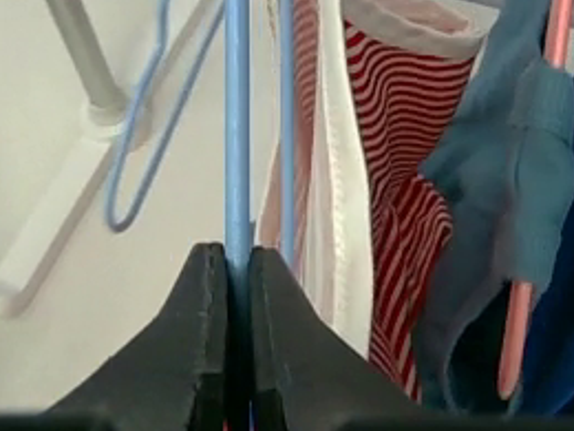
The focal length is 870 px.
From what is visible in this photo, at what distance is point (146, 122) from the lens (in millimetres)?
717

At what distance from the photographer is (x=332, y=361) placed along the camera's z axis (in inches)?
3.72

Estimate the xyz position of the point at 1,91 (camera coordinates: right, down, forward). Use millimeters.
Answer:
(-257, -111, 760)

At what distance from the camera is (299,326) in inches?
4.16

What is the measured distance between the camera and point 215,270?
0.128 m

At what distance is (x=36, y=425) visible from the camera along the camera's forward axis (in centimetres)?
3.4

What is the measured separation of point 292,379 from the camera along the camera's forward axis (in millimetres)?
89

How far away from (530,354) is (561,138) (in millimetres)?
158

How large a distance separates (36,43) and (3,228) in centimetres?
19.4

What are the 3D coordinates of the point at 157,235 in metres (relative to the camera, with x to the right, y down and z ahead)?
(-0.101, 0.015, 0.671)

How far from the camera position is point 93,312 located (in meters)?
0.646

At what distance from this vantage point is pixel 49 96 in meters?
0.751

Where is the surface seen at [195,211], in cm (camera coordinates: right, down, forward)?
(-7.2, -0.4, 67.8)

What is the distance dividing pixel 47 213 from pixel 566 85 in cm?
48.6

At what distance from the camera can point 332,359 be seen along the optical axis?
95 mm

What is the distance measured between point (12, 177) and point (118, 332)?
6.94 inches
